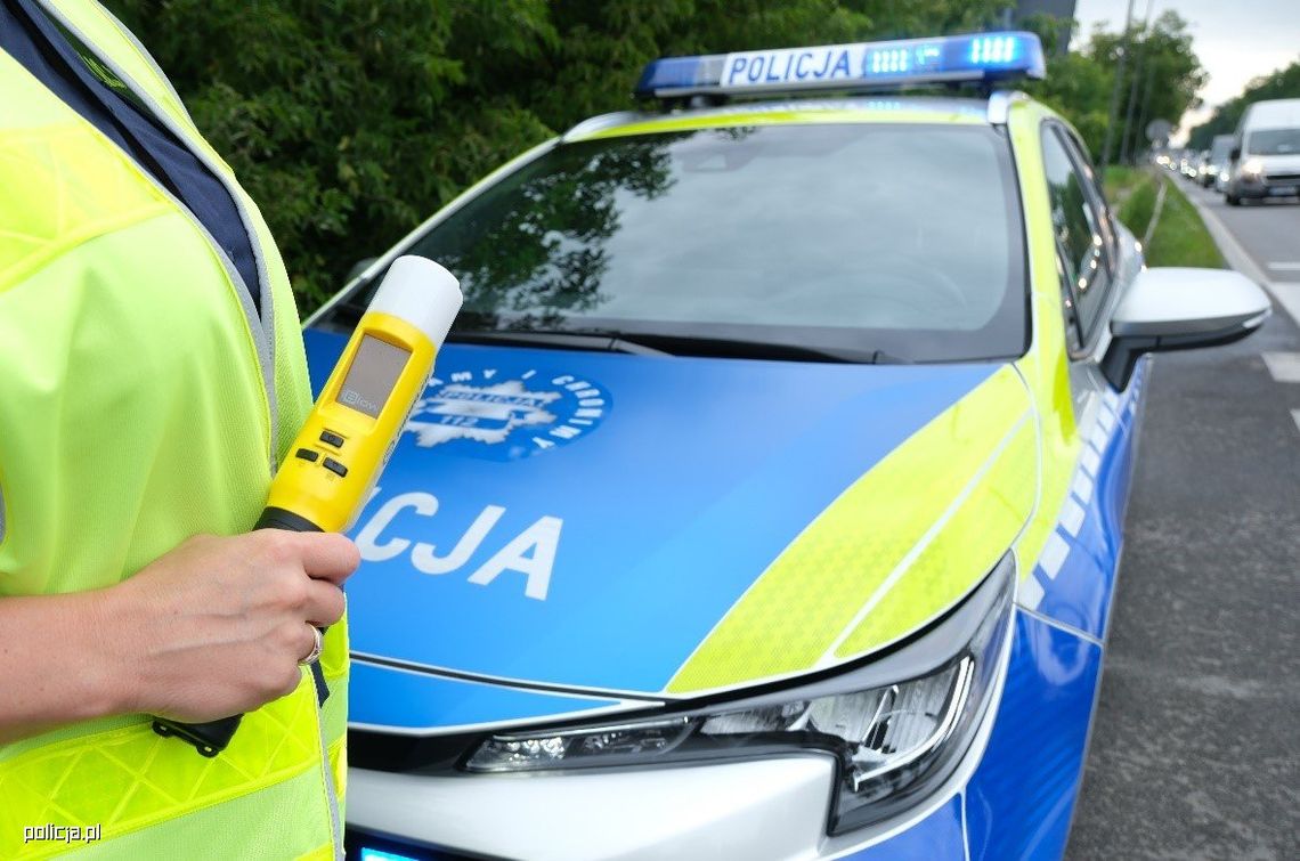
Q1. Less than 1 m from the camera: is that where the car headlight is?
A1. no

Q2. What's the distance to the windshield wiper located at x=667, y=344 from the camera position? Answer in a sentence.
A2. In camera coordinates, the windshield wiper located at x=667, y=344 has a depth of 3.11 m.

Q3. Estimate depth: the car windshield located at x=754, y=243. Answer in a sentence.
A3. In this image, the depth of the car windshield located at x=754, y=243 is roughly 3.34 m.

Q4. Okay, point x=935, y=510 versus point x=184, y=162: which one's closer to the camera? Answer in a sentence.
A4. Depth-wise, of point x=935, y=510 and point x=184, y=162, the nearer is point x=184, y=162.

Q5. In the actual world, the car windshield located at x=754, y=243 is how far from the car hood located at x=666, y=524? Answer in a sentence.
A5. The distance separating the car windshield located at x=754, y=243 and the car hood located at x=666, y=524 is roughly 0.93 m.

